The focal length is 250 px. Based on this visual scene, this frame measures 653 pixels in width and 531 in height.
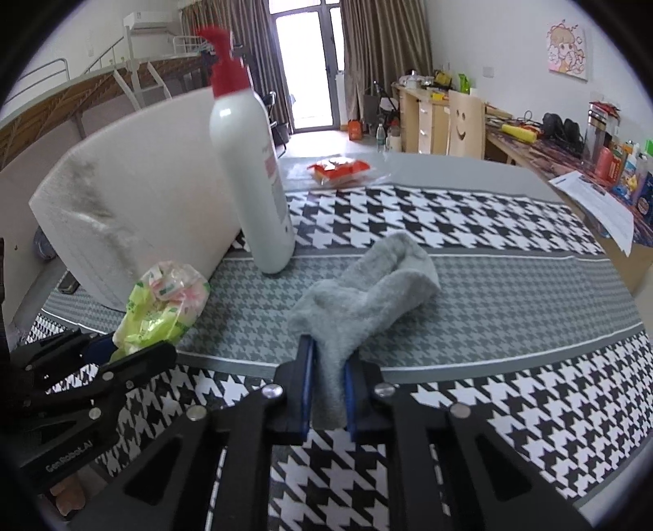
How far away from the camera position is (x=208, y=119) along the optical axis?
0.560ft

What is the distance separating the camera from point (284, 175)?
0.353 meters

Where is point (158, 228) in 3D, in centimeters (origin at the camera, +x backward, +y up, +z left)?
(-14.3, 3.4, 11.7)

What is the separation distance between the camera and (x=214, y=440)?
0.062 m

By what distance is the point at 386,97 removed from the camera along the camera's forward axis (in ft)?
7.042

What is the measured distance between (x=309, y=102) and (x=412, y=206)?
3.539 meters

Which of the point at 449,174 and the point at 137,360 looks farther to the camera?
the point at 449,174

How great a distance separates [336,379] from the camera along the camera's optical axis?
97 millimetres

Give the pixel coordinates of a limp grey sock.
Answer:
[367,294]

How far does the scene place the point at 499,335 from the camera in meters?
0.142

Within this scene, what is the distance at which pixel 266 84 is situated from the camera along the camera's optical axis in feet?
8.335

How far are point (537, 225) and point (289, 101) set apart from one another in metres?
3.577

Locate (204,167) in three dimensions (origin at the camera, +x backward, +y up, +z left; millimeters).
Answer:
(-181, 95, 105)

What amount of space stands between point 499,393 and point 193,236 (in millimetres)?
248

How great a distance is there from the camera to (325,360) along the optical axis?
10.1 centimetres

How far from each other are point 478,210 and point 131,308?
1.096ft

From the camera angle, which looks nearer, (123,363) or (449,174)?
(123,363)

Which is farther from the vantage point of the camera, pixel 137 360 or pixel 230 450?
pixel 137 360
